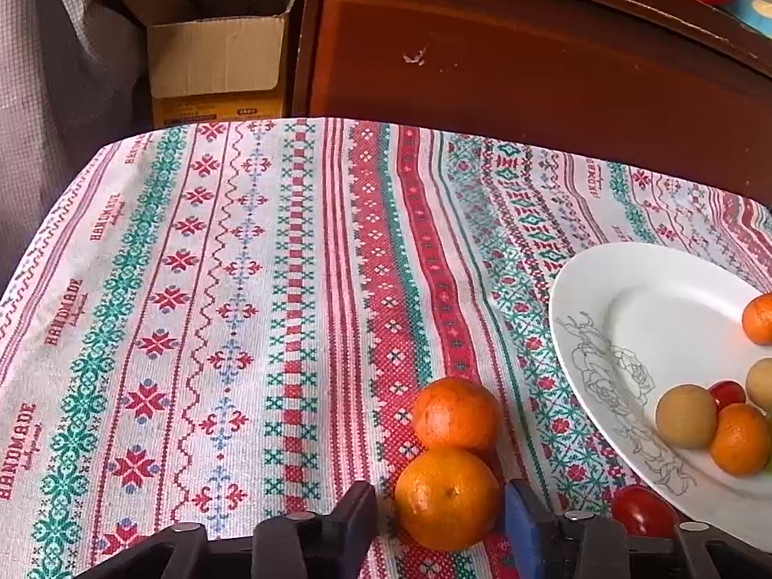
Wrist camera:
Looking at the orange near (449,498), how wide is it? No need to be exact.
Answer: The orange near (449,498): about 3 centimeters.
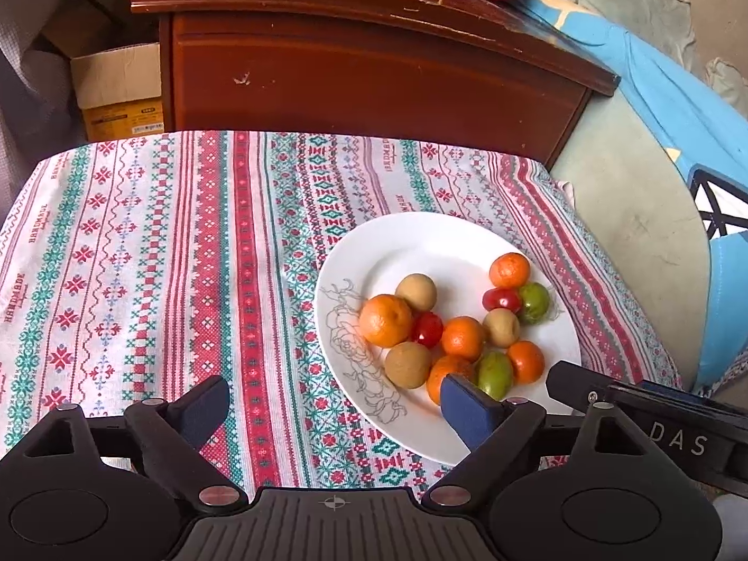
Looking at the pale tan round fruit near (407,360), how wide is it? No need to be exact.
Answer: The pale tan round fruit near (407,360): about 3 centimeters.
